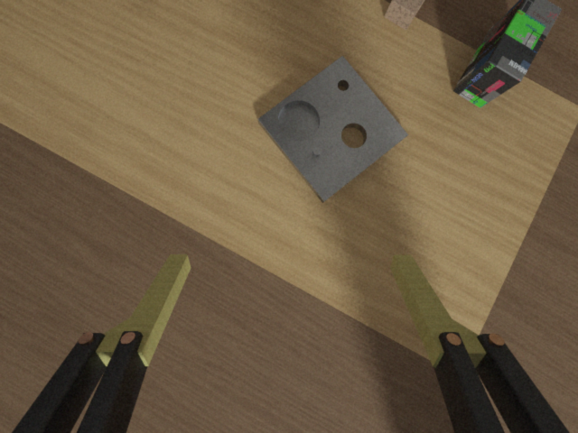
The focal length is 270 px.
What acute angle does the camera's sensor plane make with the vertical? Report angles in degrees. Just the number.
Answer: 85
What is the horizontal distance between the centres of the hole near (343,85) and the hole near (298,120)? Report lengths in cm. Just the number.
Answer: 5.7
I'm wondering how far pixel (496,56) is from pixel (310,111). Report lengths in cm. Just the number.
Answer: 16.6
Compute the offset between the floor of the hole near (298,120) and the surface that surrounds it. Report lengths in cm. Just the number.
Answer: 0.7
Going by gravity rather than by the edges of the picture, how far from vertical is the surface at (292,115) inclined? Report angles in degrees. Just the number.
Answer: 90
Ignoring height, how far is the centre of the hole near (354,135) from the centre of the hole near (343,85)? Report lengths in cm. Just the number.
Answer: 5.2
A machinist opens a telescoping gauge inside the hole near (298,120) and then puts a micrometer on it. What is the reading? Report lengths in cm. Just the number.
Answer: 4.1
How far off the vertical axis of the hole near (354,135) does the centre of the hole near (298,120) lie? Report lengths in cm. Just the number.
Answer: 5.6
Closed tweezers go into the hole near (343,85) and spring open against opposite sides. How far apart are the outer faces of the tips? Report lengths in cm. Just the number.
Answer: 1.1
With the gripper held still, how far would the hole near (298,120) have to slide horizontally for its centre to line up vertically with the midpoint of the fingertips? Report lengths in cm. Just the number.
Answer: 12.7
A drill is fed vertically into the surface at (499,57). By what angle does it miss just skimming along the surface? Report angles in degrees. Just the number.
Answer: 90
